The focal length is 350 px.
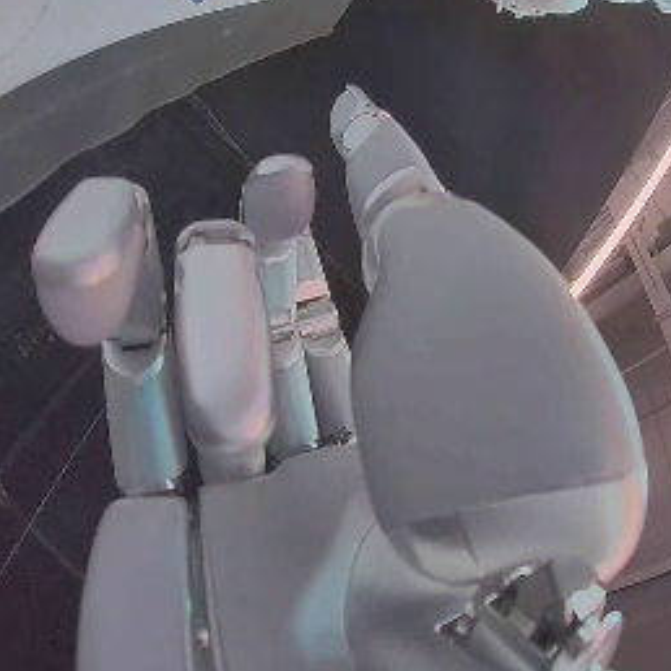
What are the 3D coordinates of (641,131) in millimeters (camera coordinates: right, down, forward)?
(1197, -580, 931)

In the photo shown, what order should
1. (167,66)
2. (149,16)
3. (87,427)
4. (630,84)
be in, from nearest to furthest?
1. (149,16)
2. (167,66)
3. (87,427)
4. (630,84)

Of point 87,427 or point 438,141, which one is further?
point 438,141

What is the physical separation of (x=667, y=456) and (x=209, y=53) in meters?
3.266

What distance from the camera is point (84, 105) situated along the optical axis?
21.2 cm

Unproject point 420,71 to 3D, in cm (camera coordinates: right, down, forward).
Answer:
(24.6, -62.6, 89.8)

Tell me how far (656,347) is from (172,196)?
3094mm

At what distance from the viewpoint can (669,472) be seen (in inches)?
74.28

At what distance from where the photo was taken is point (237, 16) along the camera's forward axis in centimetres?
31.3

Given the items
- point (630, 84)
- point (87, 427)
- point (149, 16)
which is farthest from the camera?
point (630, 84)

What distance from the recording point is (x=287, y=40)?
49.2 centimetres

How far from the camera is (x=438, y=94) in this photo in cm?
93.4

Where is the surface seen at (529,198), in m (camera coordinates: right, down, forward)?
(0.688, -0.368, 1.080)

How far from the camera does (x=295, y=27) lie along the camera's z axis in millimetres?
476

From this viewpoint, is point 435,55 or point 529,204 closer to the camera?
point 435,55

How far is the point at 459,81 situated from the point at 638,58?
0.795 m

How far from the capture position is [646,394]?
210.9 cm

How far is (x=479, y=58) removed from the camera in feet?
2.872

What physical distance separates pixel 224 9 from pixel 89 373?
625mm

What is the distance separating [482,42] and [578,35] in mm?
389

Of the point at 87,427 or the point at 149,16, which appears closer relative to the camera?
the point at 149,16

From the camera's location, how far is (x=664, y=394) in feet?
6.527

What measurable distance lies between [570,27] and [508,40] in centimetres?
26.0
